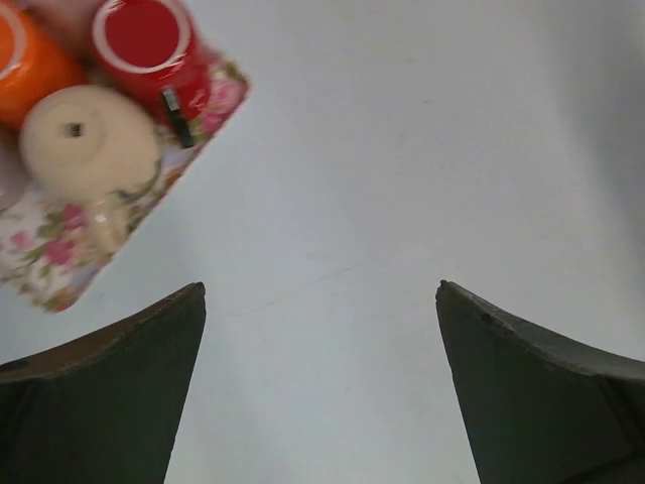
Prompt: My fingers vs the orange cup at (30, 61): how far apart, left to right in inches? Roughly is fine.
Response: left: 9

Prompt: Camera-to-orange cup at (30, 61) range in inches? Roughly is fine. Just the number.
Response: 12

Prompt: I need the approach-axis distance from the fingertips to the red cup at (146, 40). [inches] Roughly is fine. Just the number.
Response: 9

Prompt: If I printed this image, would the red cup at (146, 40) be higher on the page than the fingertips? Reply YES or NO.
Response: YES

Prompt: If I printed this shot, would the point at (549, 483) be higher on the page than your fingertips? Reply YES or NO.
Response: NO

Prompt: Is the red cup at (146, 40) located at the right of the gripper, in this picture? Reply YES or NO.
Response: NO

